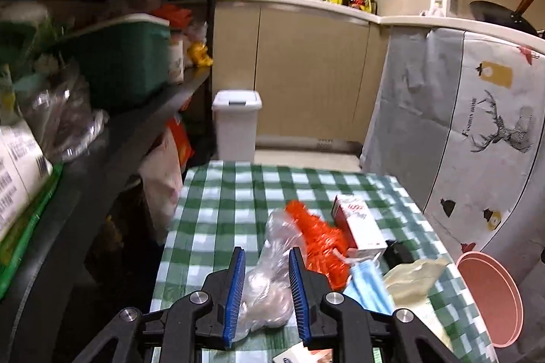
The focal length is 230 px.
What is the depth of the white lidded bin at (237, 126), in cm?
92.5
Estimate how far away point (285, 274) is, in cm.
24.1
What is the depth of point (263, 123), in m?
1.164
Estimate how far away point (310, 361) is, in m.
0.178
